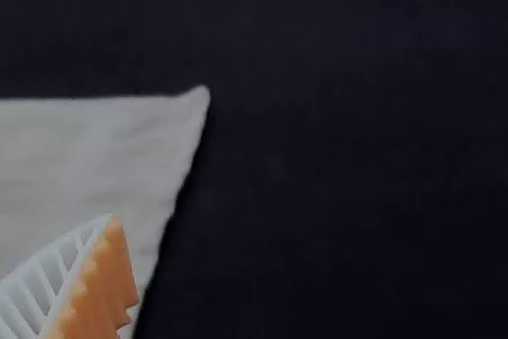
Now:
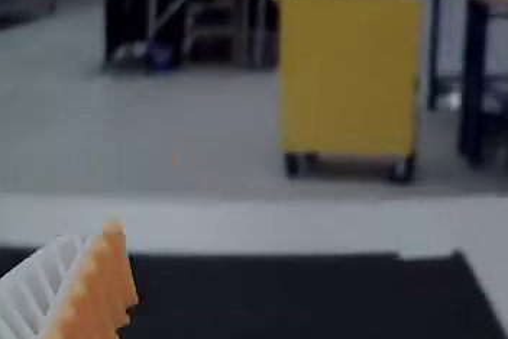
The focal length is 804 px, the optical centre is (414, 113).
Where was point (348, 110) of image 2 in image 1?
out of view
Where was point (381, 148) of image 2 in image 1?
out of view
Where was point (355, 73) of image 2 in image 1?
out of view
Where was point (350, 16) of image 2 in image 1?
out of view
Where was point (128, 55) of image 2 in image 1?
out of view
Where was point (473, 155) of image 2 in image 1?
out of view
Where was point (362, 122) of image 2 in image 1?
out of view
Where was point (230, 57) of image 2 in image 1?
out of view
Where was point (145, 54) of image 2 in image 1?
out of view
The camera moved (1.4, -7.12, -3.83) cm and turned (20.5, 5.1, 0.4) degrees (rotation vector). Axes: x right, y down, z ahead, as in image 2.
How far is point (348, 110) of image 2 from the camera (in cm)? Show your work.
Match in image 1: out of view, so can't triangulate
Depth ≈ 392.8 cm
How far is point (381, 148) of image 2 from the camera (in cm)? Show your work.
Match in image 1: out of view, so can't triangulate
Depth ≈ 395.3 cm
